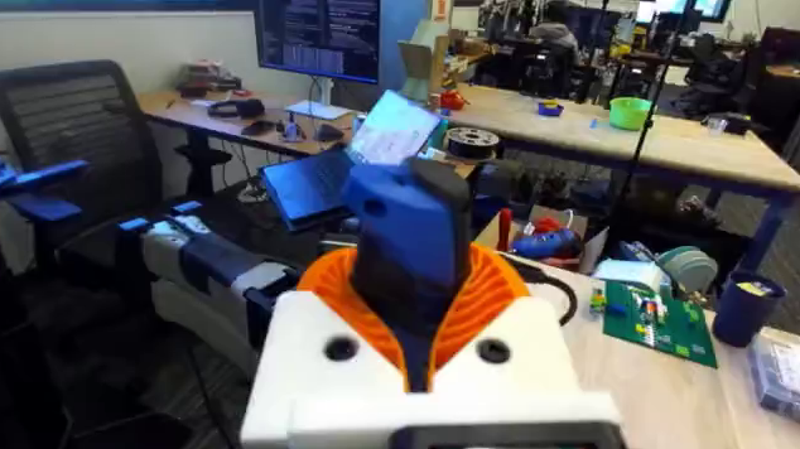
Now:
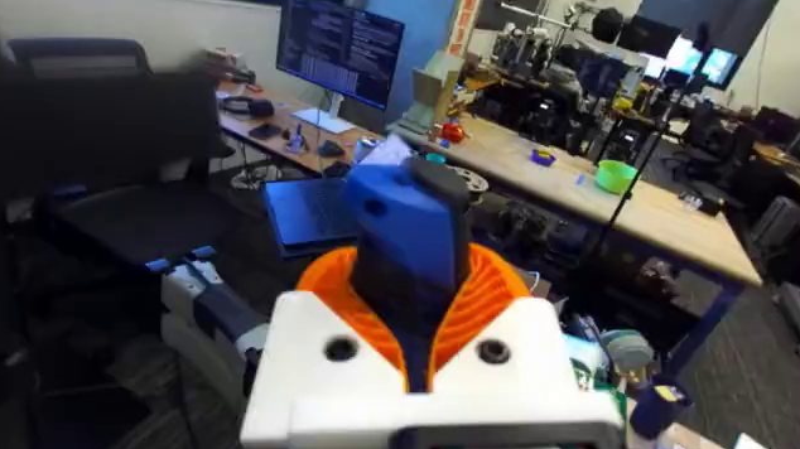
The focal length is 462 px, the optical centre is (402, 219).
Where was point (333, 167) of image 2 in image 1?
[333, 147]
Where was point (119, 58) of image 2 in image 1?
[95, 79]
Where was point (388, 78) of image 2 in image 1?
[373, 50]
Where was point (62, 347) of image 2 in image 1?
[92, 383]
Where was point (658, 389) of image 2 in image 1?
[742, 286]
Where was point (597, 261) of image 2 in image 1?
[628, 203]
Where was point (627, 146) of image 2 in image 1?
[637, 80]
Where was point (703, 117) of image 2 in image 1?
[706, 51]
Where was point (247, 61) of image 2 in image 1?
[230, 67]
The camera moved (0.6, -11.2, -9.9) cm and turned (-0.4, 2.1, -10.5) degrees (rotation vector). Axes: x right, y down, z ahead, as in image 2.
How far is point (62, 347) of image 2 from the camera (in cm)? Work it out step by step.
In image 1: (92, 383)
Lens distortion: small
With the camera's turn undone = (92, 383) rotated by (0.4, -2.1, 10.5) degrees = (42, 322)
Disparity in y = 322 − 347 = -25 px
Pixels from centre = 322 − 219 = 103 px
Depth = (focal length × move down − pixels from centre × move ahead) ÷ disparity = (462 × (-11.2) − 103 × (-9.9)) ÷ (-25) = (-5174.4 − (-1019.7)) ÷ (-25) = -4154.7 ÷ (-25) = 166.2 cm
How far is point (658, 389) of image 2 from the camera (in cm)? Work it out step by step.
In image 1: (742, 286)
Lens distortion: small
With the camera's turn undone = (742, 286) rotated by (0.4, -2.1, 10.5) degrees = (699, 339)
Disparity in y = 339 − 389 = -50 px
Pixels from centre = 339 − 219 = 120 px
Depth = (focal length × move down − pixels from centre × move ahead) ÷ disparity = (462 × (-11.2) − 120 × (-9.9)) ÷ (-50) = (-5174.4 − (-1188)) ÷ (-50) = -3986.4 ÷ (-50) = 79.7 cm
